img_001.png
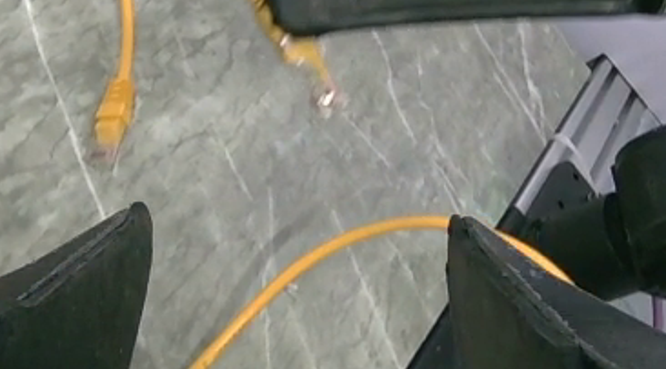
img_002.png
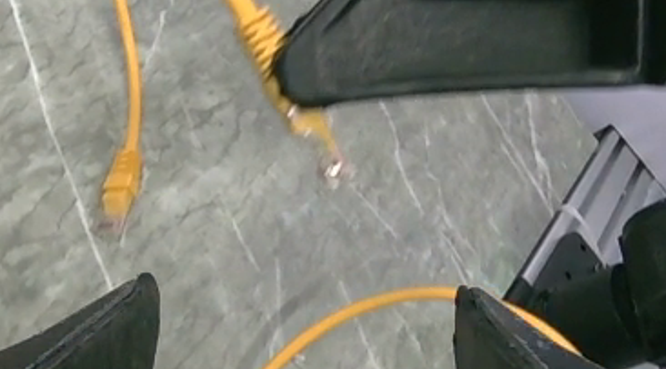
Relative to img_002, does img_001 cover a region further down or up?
Down.

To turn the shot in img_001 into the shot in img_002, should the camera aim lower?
No.

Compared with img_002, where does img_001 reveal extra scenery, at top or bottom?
Bottom.

